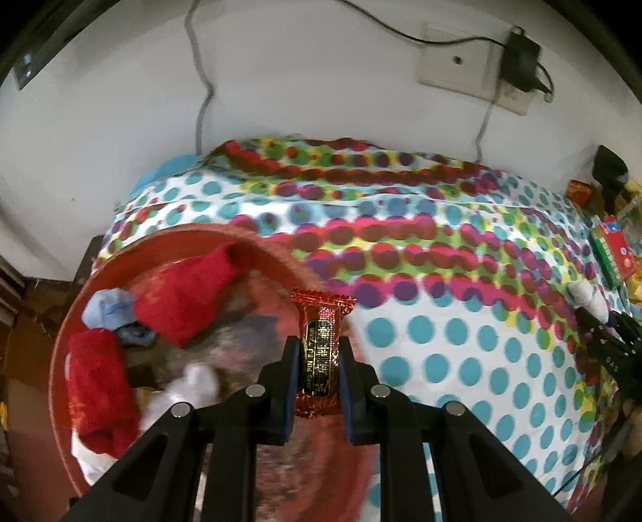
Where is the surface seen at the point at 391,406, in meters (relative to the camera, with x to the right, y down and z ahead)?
(0.024, 0.041, 0.067)

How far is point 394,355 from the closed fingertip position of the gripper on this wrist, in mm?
83

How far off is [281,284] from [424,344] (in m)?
0.130

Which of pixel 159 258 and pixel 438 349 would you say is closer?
pixel 438 349

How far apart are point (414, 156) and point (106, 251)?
1.402 ft

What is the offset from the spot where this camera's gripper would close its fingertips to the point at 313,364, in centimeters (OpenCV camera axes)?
(-0.1, 0.4, -2.7)

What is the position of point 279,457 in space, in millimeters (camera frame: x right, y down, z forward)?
(-27, 132, 144)

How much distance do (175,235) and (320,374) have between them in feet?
0.639

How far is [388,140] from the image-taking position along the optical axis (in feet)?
0.944

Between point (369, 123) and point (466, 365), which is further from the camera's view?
point (369, 123)

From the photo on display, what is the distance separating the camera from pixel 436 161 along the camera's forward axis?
0.945 ft

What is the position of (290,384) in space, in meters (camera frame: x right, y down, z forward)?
(-0.009, 0.038, 0.080)

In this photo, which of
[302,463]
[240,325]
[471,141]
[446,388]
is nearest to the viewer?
[302,463]

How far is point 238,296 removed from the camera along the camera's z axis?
0.210 m

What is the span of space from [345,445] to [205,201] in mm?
274

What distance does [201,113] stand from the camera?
25.4 centimetres

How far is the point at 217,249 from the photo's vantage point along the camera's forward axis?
160 millimetres

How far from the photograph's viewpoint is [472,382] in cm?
16.1

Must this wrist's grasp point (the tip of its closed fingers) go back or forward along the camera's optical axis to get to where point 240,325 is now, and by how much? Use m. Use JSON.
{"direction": "forward", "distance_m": 0.067}

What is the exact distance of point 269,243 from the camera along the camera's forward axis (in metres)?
0.190

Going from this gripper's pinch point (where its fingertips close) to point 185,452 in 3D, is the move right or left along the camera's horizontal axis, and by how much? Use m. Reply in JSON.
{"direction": "left", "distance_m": 0.035}

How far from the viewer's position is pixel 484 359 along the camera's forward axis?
168 millimetres

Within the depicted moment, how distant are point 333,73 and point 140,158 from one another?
0.337 m

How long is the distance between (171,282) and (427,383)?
20.7 centimetres

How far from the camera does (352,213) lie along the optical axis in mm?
246

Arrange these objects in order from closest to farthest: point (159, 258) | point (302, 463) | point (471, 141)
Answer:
point (302, 463)
point (159, 258)
point (471, 141)
